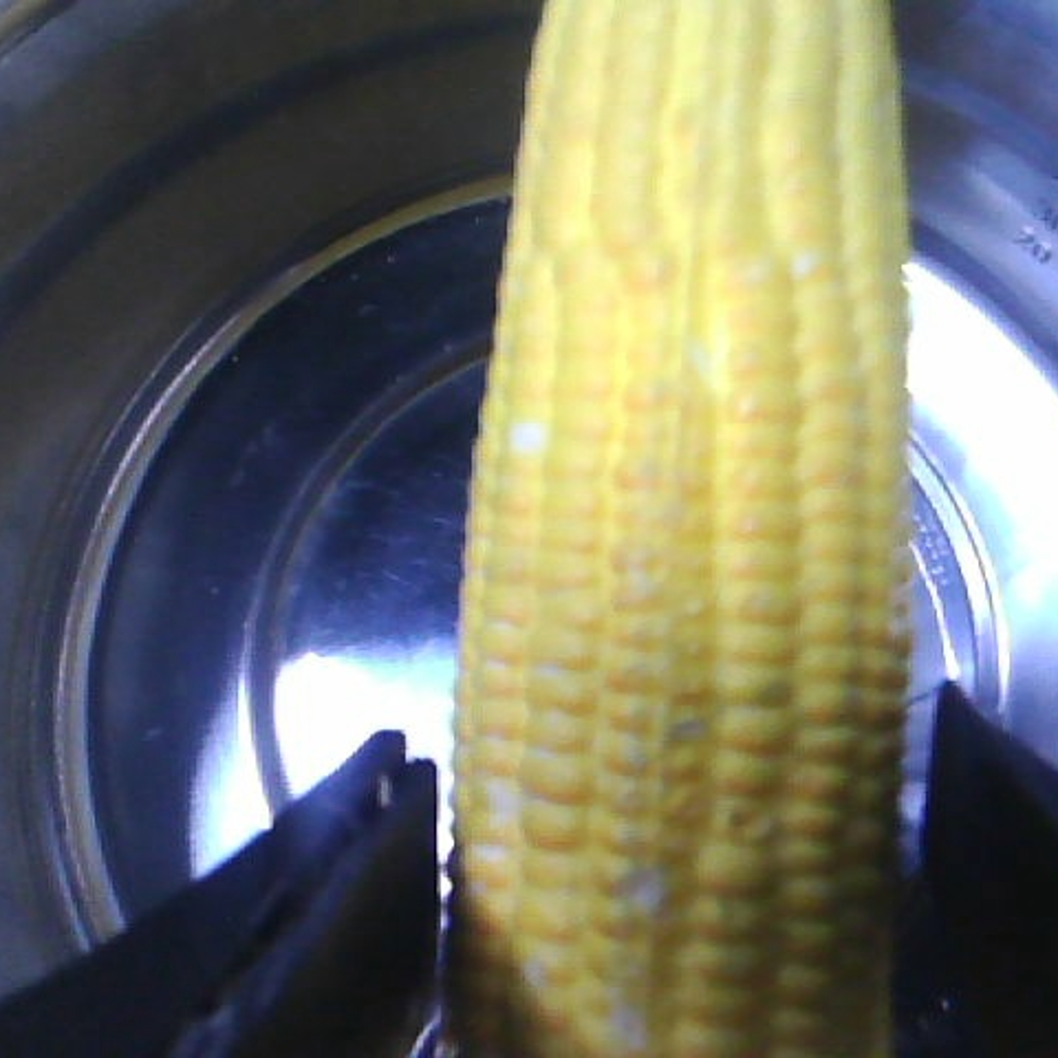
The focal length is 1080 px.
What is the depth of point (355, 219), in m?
0.19
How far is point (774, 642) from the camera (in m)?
0.09
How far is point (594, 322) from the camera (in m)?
0.10
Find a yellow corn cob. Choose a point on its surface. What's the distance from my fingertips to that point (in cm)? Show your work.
Where the fingertips would meet: pixel (684, 801), depth ≈ 11.7 cm
Yellow corn cob: pixel (686, 622), depth ≈ 9.3 cm
Forward = object depth - fingertip depth = 9.3 - 11.7 = -2.4 cm
Right of the fingertips ≈ 0.0 cm
Down from the fingertips ≈ -2.2 cm
Distance = √(forward² + right² + down²) = √((-2.4)² + 0.0² + (-2.2)²) = 3.3 cm
